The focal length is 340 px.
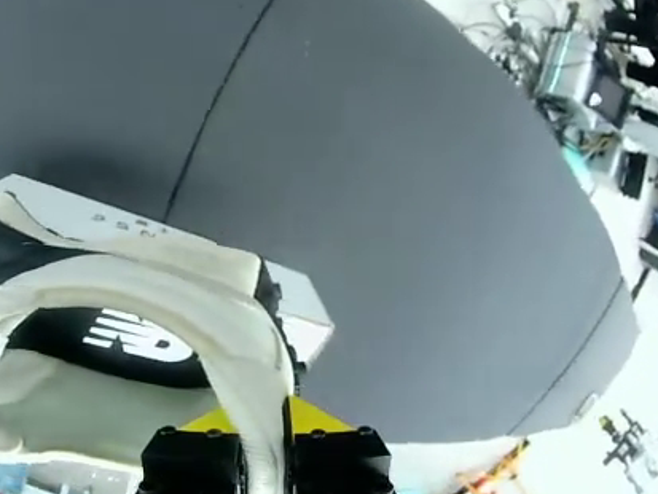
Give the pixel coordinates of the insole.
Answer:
(101, 343)

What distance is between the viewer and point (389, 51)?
1.074 feet

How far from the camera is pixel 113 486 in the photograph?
5.012 ft

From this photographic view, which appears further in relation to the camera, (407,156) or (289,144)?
(407,156)

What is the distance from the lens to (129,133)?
275 mm

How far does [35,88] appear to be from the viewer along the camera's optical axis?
21.5 centimetres

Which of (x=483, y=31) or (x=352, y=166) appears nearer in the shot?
(x=352, y=166)

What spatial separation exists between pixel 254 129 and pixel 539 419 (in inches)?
54.07

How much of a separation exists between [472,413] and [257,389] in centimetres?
82.4

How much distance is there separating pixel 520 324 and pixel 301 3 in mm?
672

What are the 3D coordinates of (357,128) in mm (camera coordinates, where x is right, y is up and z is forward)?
(34, 129, 351)

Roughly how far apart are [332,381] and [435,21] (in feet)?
1.72

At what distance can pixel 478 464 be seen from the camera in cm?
309.9

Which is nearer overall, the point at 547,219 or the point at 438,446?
the point at 547,219

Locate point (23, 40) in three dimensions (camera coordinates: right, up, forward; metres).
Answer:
(-0.296, 0.229, 0.186)

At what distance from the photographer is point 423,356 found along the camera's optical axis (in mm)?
540

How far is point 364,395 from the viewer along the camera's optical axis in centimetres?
53.7

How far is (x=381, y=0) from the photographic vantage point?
300 mm
